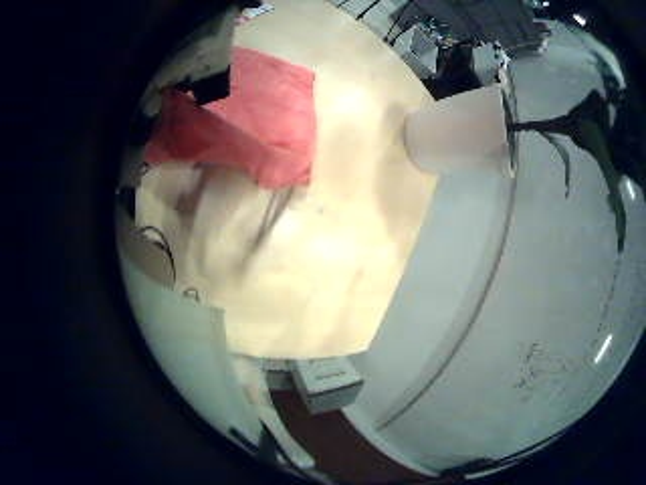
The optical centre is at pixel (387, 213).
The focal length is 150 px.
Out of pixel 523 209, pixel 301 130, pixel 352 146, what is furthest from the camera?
pixel 523 209

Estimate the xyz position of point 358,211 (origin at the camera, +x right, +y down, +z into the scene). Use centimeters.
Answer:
(-5.5, -0.4, 28.1)

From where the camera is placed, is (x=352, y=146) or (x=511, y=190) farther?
(x=511, y=190)

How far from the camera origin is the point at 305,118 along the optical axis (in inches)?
5.78

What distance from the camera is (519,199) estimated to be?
58.4 centimetres

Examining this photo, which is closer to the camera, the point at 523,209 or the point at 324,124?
the point at 324,124

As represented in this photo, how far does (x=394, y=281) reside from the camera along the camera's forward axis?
1.238ft

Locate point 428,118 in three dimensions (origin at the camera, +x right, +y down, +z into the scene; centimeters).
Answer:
(8.1, -18.5, 25.9)

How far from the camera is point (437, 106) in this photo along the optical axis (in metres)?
0.251

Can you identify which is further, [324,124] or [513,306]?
[513,306]

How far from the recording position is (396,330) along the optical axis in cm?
76.9

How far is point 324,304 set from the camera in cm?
26.0

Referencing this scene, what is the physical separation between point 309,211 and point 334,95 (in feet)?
0.662

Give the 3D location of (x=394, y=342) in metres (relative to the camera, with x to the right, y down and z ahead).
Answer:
(0.043, 0.781, 0.741)

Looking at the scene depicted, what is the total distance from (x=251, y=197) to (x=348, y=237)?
0.574ft

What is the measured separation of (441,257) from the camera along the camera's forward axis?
30.28 inches

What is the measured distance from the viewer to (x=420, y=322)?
701mm

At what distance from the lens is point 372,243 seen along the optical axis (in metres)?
0.314

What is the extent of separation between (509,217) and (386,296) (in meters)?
0.661

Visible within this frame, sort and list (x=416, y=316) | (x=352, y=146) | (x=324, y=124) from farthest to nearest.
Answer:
(x=416, y=316)
(x=352, y=146)
(x=324, y=124)

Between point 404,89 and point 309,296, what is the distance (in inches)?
19.34

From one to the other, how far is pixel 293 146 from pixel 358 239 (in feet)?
0.659

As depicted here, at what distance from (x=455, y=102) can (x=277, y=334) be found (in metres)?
0.550
